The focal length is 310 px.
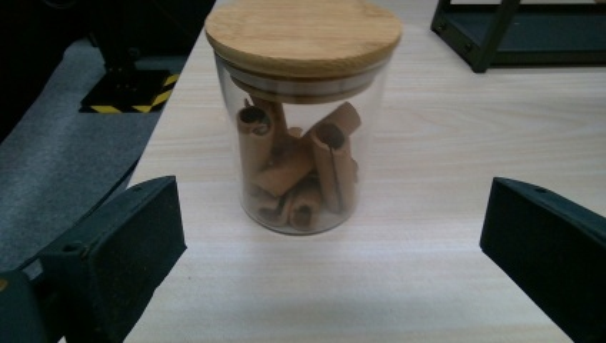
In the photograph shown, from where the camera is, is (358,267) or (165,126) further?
(165,126)

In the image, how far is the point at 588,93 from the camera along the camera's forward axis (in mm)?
255

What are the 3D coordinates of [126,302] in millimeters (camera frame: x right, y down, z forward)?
(-36, 27, 63)

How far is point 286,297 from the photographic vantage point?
0.130m

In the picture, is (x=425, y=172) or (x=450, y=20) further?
(x=450, y=20)

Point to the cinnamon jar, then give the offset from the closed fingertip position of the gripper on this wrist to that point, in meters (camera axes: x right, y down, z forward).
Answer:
(303,122), offset (-0.009, -0.024, -0.008)

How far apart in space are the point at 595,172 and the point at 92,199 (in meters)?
1.178

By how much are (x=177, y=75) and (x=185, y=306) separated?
1.609m

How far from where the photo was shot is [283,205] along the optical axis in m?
0.136

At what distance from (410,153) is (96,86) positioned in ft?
5.440

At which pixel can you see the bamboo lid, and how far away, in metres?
(303, 36), 0.099 metres

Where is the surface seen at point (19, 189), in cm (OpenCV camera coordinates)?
(-93.4, 5.8, 101.4)

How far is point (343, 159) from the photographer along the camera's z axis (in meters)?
0.123

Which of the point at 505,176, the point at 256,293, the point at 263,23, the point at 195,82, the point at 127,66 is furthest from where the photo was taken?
the point at 127,66

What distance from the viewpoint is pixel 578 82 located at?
0.269 metres

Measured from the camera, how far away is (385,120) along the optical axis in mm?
221

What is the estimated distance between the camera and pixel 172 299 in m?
0.128

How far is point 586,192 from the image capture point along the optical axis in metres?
0.177

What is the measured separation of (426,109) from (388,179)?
0.085 m
